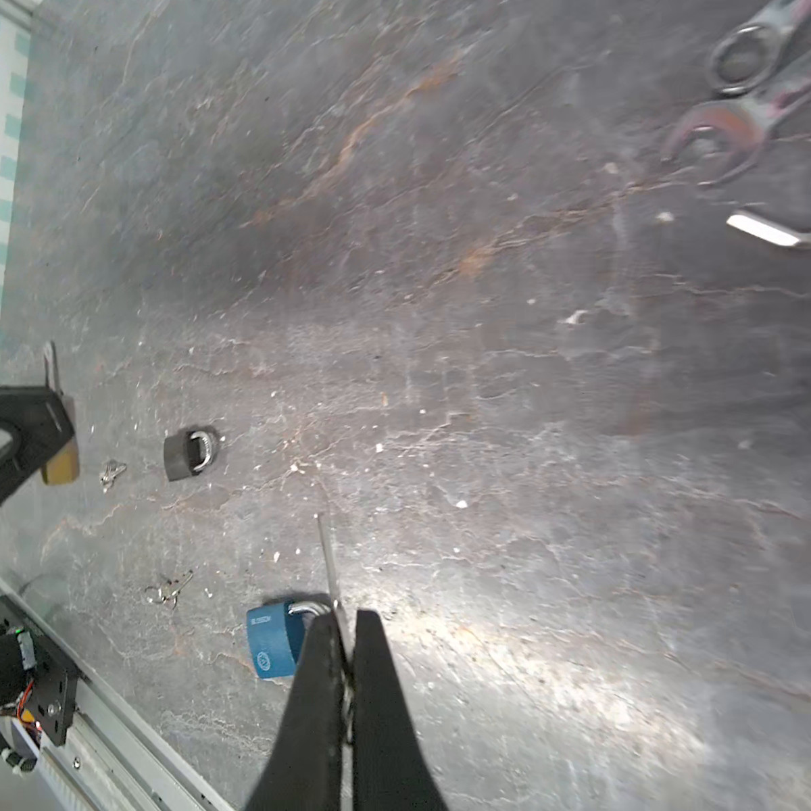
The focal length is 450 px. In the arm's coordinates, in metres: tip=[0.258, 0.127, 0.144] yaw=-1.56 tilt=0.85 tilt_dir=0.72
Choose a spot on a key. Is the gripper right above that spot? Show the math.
Key: pixel (326, 555)
Where the gripper would land: (522, 545)
Error right in the picture ≈ -0.107 m
Error up in the picture ≈ -0.015 m
Picture right, in the arm's axes = (cos(yaw), sin(yaw)) = (cos(-1.56), sin(-1.56)) = (0.011, -1.000)
Picture up, in the arm's axes = (-sin(yaw), cos(yaw)) = (1.000, 0.011)
Move = error right × picture right + error up × picture up = -0.107 × (0.011, -1.000) + (-0.015) × (1.000, 0.011) = (-0.016, 0.107) m
Goal = tip + move = (0.258, 0.127) + (-0.016, 0.107) = (0.242, 0.234) m
Length of the move = √((-0.016)² + 0.107²) = 0.108 m
Lined up (within 0.02 m)? 0.108 ≥ 0.02, so no
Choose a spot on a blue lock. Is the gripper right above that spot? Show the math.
Blue lock: pixel (271, 643)
Where the gripper would land: (522, 545)
Error right in the picture ≈ -0.143 m
Error up in the picture ≈ -0.064 m
Picture right, in the arm's axes = (cos(yaw), sin(yaw)) = (cos(-1.56), sin(-1.56)) = (0.011, -1.000)
Picture up, in the arm's axes = (-sin(yaw), cos(yaw)) = (1.000, 0.011)
Move = error right × picture right + error up × picture up = -0.143 × (0.011, -1.000) + (-0.064) × (1.000, 0.011) = (-0.066, 0.142) m
Goal = tip + move = (0.258, 0.127) + (-0.066, 0.142) = (0.192, 0.269) m
Length of the move = √((-0.066)² + 0.142²) = 0.157 m
Lined up (within 0.02 m)? 0.157 ≥ 0.02, so no
